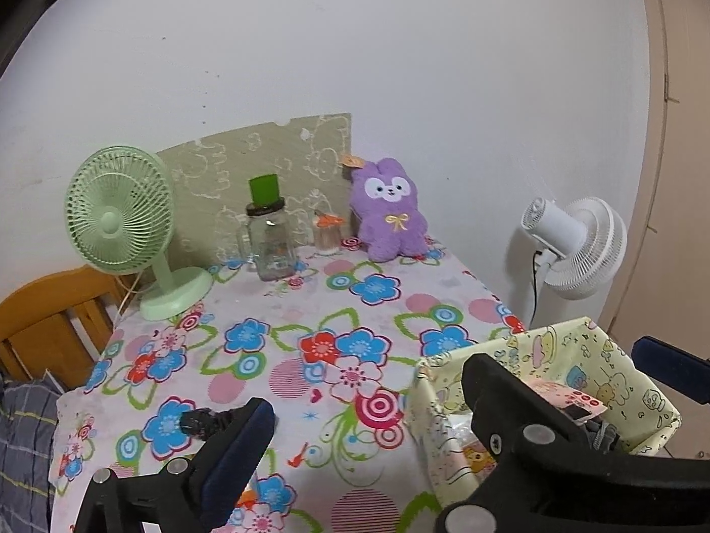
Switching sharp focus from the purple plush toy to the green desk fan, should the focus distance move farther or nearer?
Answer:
nearer
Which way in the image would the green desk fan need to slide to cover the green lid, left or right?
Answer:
right
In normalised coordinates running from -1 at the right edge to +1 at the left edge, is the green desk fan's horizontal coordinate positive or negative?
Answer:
positive
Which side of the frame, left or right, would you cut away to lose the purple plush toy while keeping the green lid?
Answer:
right
